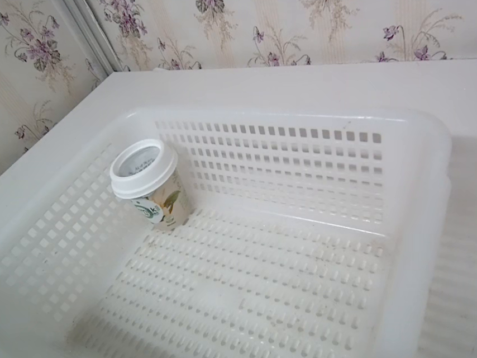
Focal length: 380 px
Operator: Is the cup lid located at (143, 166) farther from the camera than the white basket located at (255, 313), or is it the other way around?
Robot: cup lid
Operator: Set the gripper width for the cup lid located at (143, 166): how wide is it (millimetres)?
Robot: 70
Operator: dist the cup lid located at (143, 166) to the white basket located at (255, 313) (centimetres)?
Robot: 18.1
